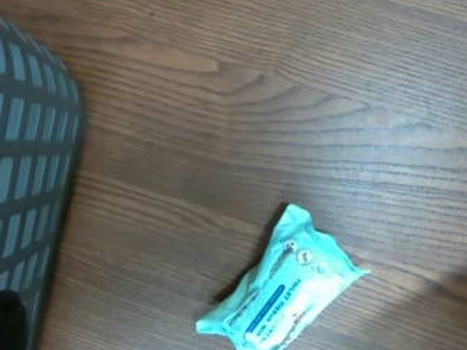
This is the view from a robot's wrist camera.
What's the straight-line gap from fingertip to the teal packet at (304, 272)? In centimeters, please. Tell me briefly.
26.9 centimetres away.
